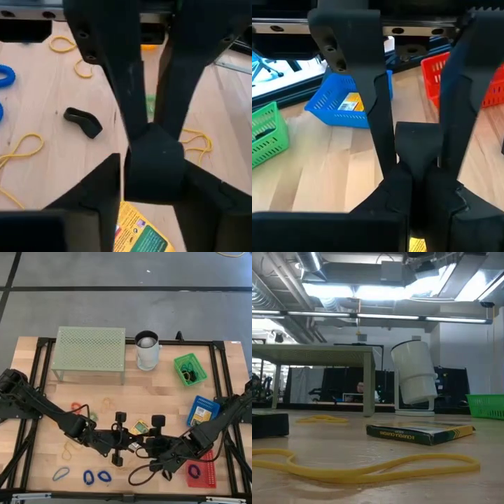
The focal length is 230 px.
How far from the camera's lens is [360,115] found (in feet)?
1.29

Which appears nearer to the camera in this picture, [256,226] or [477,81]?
[256,226]

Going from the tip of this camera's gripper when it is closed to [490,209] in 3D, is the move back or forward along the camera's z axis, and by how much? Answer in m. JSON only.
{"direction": "back", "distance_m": 0.050}

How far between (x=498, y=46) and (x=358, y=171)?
30.8cm

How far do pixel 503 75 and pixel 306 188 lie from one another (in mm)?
386

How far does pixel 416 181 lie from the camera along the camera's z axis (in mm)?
89

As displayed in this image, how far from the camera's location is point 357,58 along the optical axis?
0.10 metres

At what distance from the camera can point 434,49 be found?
0.50 meters

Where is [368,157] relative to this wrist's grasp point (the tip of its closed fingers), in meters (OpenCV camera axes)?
(-0.032, 0.032, 0.270)

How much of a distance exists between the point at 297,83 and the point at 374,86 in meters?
0.57

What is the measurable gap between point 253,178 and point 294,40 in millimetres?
399

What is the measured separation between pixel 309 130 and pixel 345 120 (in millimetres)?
104

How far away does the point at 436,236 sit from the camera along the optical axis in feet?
0.23

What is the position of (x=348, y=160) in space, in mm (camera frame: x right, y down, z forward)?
(-50, 58, 392)

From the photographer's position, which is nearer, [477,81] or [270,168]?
[477,81]

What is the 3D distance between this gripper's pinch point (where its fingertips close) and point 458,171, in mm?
22

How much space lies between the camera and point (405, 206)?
0.204ft

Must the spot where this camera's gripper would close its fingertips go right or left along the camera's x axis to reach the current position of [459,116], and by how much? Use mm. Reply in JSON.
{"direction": "right", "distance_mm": 19}

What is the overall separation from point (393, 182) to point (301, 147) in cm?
41.6

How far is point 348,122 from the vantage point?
1.424ft

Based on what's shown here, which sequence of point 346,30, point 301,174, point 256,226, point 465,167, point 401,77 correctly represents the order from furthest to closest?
1. point 401,77
2. point 301,174
3. point 465,167
4. point 346,30
5. point 256,226

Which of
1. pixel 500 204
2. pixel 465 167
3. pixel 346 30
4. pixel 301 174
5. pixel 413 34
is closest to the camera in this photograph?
pixel 346 30

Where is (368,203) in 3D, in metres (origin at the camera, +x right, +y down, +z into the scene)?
(-0.003, 0.022, 0.063)

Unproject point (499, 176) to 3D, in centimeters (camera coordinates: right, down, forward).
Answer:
(15.4, 6.3, 27.7)

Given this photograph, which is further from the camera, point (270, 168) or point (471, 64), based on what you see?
point (270, 168)

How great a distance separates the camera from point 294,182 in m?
0.40

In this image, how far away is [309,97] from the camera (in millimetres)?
570
